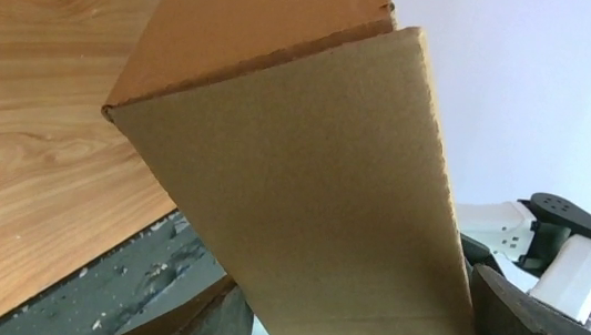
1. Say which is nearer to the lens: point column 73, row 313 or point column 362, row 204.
point column 362, row 204
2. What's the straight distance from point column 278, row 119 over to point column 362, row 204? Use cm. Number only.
2.4
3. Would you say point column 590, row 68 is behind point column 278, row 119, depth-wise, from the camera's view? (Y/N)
Y
